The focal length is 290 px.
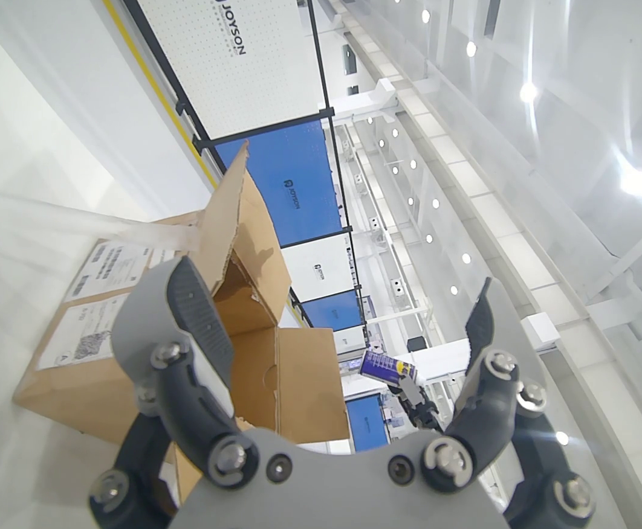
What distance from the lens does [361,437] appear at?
571.1 cm

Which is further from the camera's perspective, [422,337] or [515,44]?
[422,337]

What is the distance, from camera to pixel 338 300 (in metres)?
4.607

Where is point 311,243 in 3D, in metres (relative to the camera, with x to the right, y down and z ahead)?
(-0.105, -0.256, 3.549)

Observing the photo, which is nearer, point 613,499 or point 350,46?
point 613,499

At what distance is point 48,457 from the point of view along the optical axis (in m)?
0.268

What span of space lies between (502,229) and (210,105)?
4.906 meters

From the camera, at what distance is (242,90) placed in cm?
214.1

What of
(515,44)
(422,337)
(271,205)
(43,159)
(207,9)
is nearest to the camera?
(43,159)

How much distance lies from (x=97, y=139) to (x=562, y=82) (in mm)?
5072

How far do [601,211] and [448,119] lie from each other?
3.572 metres

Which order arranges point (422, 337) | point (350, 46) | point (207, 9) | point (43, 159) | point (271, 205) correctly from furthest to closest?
point (350, 46) → point (422, 337) → point (271, 205) → point (207, 9) → point (43, 159)

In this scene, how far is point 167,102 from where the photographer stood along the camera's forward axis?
2.094m

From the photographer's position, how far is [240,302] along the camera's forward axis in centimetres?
54.6

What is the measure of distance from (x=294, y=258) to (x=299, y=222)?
603mm

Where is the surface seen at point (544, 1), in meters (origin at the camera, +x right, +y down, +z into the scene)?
(2.868, -3.421, 3.216)

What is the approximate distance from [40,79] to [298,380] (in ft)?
5.016

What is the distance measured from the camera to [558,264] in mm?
4431

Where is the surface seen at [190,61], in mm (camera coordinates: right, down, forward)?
(-893, -1382, 1953)

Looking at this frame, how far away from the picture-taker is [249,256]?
1.650ft

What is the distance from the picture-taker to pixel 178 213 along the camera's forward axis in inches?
76.72

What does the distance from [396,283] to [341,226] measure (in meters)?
3.657

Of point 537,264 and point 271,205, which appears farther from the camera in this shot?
point 537,264
